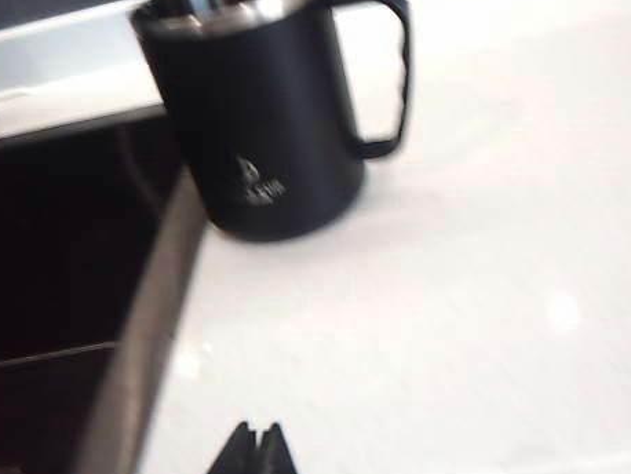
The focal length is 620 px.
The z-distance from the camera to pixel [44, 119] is 0.51 meters.
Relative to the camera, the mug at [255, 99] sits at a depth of 0.24 meters.
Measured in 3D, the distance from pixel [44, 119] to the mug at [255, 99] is 0.33 meters.
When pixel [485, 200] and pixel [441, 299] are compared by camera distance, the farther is pixel [485, 200].
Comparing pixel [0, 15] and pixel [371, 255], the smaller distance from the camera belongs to pixel [371, 255].
